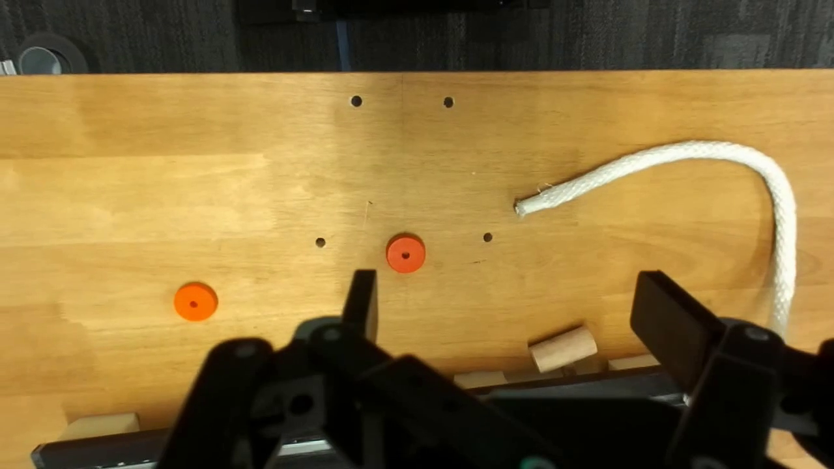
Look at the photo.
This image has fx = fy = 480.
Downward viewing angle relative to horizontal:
72 deg
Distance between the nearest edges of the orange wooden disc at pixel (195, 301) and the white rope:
0.293 m
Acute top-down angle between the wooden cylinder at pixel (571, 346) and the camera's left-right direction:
20 deg
